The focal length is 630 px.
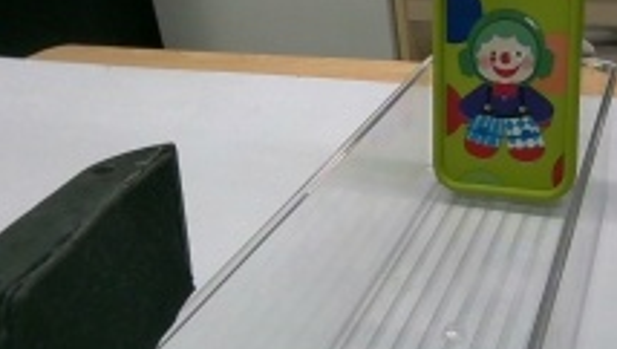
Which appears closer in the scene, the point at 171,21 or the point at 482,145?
the point at 482,145

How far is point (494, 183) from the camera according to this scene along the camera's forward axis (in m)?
0.318

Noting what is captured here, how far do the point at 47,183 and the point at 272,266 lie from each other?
269mm

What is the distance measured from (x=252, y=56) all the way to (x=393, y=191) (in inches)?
15.79

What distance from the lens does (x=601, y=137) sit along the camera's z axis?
227 millimetres

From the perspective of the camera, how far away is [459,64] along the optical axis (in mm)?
313

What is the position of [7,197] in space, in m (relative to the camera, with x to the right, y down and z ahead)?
(-0.185, 0.013, 0.434)

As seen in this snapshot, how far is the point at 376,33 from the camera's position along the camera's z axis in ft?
5.403

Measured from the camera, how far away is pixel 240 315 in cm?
21.5

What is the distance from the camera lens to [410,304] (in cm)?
27.1

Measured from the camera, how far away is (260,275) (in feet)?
0.721

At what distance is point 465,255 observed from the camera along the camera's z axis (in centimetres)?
29.1

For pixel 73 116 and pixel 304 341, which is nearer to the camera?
pixel 304 341

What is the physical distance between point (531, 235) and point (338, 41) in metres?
1.477

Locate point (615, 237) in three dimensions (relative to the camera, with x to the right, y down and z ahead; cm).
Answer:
(14.6, 3.1, 28.0)

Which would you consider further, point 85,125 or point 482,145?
point 85,125

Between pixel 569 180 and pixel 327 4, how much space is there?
1454 mm
